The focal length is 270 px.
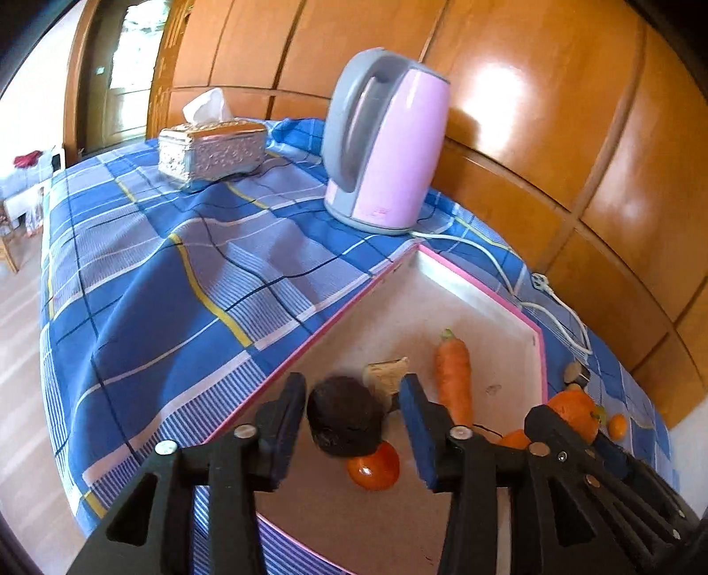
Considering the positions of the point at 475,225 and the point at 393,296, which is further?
the point at 475,225

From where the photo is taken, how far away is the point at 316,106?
20.13 inches

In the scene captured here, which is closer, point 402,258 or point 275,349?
point 275,349

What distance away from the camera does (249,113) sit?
598 mm

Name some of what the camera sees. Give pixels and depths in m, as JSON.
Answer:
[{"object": "pink-rimmed tray", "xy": [478, 283], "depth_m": 0.286}, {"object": "dark round fruit", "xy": [345, 418], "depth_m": 0.108}, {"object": "cut stub", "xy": [387, 374], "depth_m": 0.157}, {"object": "carrot", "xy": [453, 376], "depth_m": 0.178}, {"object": "pink kettle", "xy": [385, 141], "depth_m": 0.273}, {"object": "silver tissue box", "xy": [212, 152], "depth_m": 0.318}]

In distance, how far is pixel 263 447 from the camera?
0.07 meters

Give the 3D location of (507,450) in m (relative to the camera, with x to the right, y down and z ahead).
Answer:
(0.051, 0.047, 0.070)

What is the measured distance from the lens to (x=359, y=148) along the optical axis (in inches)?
11.11

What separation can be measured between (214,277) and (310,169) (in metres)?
0.36

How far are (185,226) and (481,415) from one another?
12.65 inches

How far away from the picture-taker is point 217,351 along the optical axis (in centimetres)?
16.3

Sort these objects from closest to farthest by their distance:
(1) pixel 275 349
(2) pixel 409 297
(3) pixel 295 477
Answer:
1. (3) pixel 295 477
2. (1) pixel 275 349
3. (2) pixel 409 297

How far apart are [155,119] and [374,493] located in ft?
5.11

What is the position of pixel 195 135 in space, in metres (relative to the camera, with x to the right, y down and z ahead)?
(-0.219, -0.243, 0.279)

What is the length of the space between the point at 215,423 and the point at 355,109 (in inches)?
11.66

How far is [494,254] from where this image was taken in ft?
1.45

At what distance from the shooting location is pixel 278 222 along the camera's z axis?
0.31 metres

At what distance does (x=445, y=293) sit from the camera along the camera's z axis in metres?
0.30
